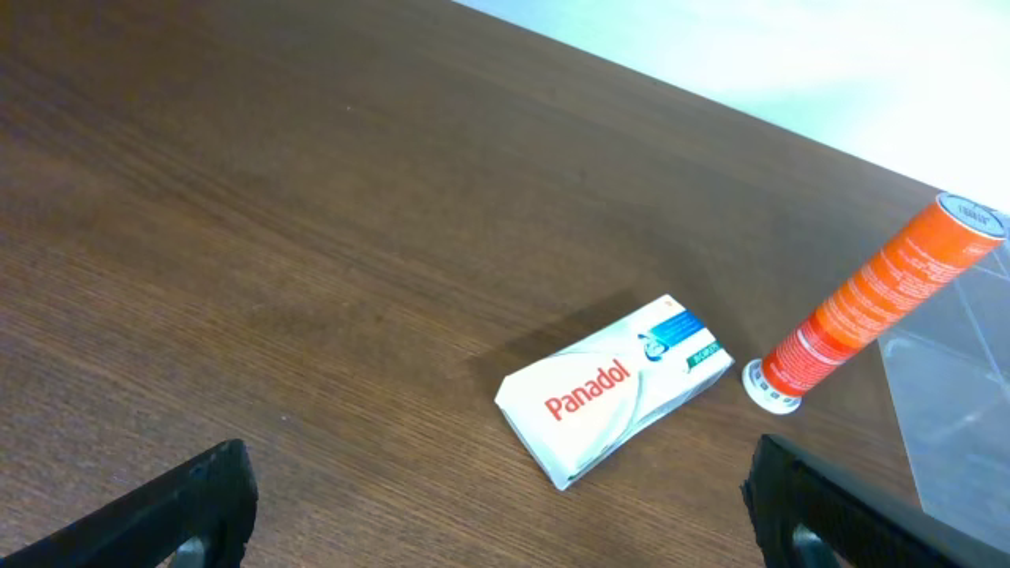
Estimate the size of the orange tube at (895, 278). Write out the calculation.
Actual size ≈ 13.7 cm
Edge pixels: (752, 395), (982, 208)
Size in the image = √((982 − 752)² + (395 − 208)²) = 296 px
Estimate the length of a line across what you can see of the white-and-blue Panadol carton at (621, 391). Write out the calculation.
Actual size ≈ 4.9 cm
Edge pixels: (583, 339), (645, 425)
Size in the image = √((645 − 583)² + (425 − 339)²) = 106 px
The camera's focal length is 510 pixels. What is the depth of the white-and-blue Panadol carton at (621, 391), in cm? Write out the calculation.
Distance = focal length × actual size / size in the image = 510 × 4.9 / 106 = 23.6 cm
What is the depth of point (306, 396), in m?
0.23
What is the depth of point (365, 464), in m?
0.22
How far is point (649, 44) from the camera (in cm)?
55.2
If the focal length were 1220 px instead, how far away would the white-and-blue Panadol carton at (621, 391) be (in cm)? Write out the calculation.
Distance = focal length × actual size / size in the image = 1220 × 4.9 / 106 = 56.4 cm
